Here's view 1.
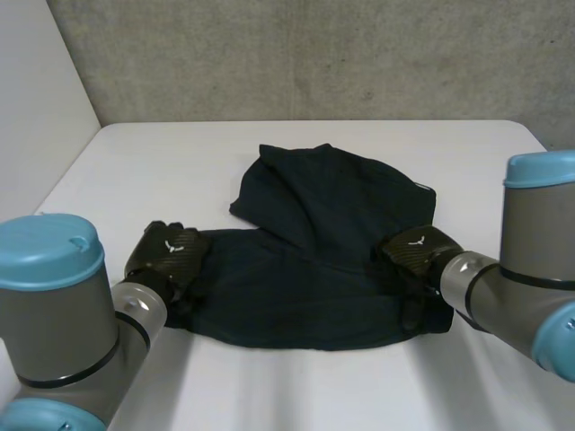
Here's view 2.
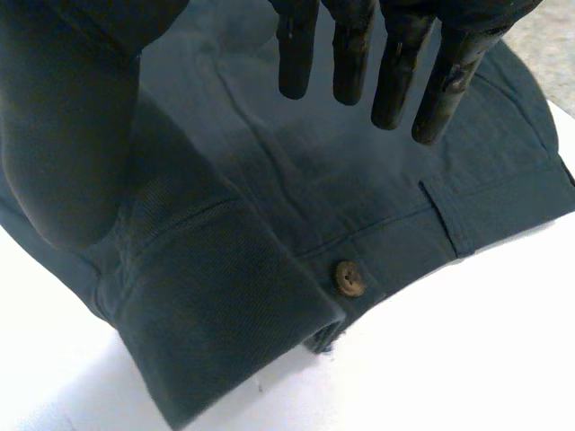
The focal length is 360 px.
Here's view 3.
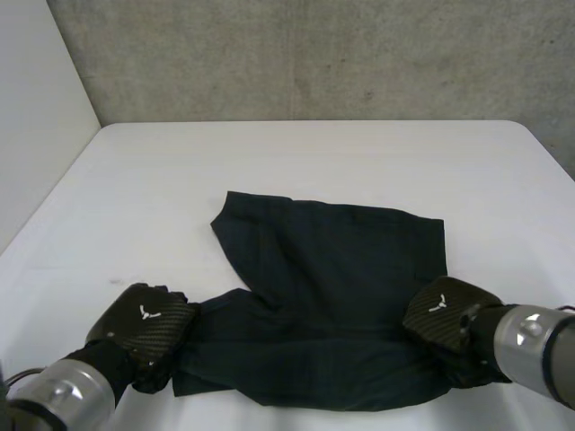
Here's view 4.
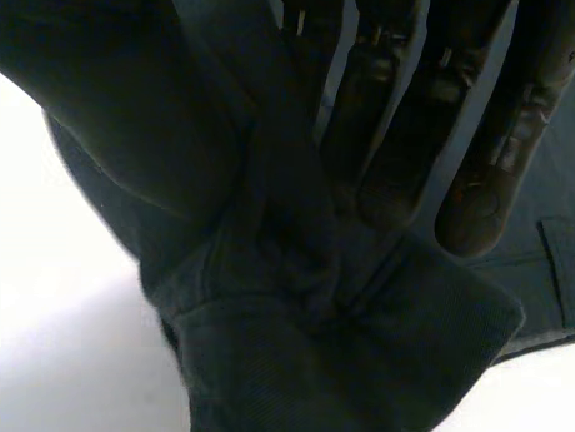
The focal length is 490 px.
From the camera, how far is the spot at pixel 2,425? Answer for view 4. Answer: 6.7 in from the camera.
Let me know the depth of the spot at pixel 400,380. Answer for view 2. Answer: 6.5 in.
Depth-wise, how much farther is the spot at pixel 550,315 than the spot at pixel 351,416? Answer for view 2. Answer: That's about 3.3 in.
